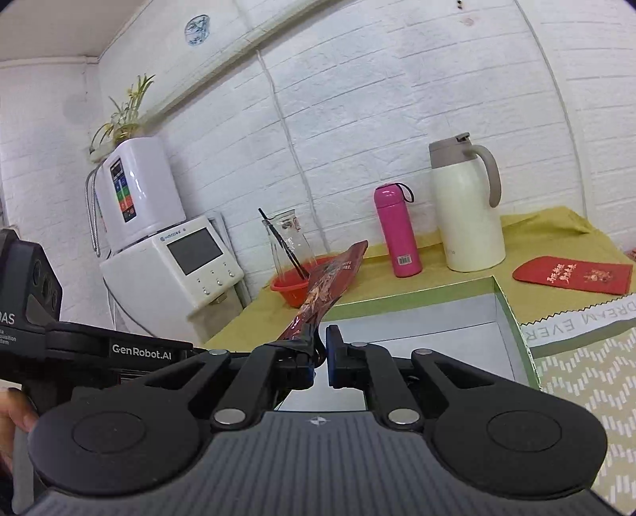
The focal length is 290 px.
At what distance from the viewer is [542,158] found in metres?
0.488

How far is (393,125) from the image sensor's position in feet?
1.960

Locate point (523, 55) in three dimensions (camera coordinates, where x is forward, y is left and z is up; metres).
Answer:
(0.419, -0.452, 0.449)

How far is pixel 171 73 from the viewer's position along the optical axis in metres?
0.740

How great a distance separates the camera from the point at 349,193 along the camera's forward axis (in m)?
0.689

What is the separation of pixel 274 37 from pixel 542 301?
2.690ft

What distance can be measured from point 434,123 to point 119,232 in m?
0.899

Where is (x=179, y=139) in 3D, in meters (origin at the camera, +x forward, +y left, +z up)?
(0.818, 0.448, 0.381)

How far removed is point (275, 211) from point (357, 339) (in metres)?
0.469

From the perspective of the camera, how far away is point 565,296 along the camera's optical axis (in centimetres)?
31.1

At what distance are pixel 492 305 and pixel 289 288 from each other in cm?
39.1

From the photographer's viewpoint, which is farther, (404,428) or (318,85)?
(318,85)

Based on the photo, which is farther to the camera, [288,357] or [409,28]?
[409,28]

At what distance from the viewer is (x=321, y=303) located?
14.7 centimetres

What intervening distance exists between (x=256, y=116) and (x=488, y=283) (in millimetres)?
669

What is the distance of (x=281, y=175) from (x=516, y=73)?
0.635 metres

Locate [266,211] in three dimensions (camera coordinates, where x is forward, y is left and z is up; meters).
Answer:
(0.788, 0.141, 0.126)

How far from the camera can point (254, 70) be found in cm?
66.0

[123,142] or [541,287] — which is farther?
[123,142]

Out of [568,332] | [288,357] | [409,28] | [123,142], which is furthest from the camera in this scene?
[123,142]

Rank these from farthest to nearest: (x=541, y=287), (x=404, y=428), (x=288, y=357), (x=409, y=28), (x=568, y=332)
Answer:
(x=409, y=28) > (x=541, y=287) > (x=568, y=332) > (x=288, y=357) > (x=404, y=428)

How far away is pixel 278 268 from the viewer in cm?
67.0

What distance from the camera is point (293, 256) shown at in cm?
65.3
